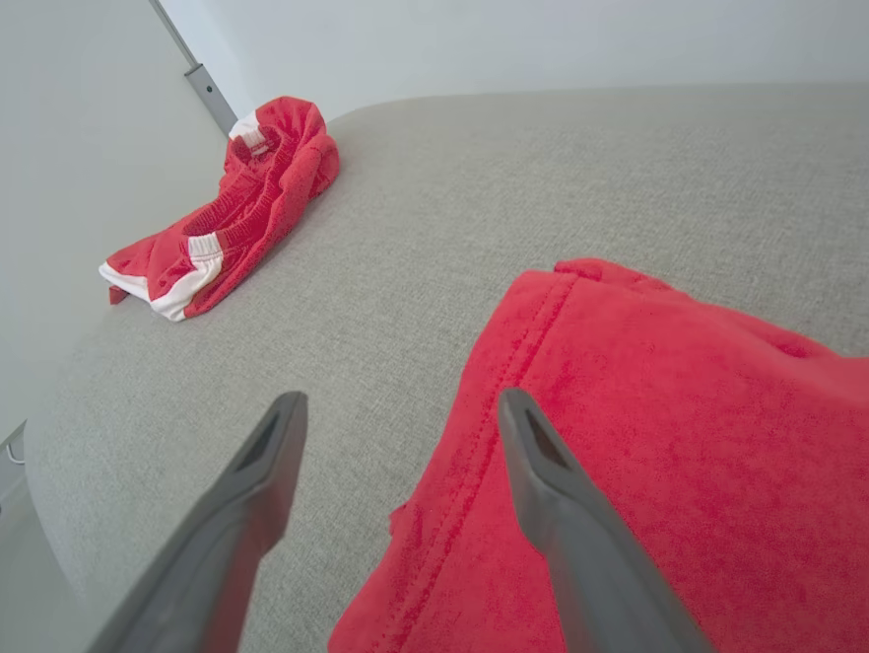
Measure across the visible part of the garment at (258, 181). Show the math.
Actual size ≈ 19.4 cm
Edges: (145, 300), (320, 117)
Size in the image = √((320 − 145)² + (300 − 117)²) = 253 px
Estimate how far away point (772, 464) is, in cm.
9.5
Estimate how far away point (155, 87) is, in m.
0.914
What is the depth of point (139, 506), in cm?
24.5
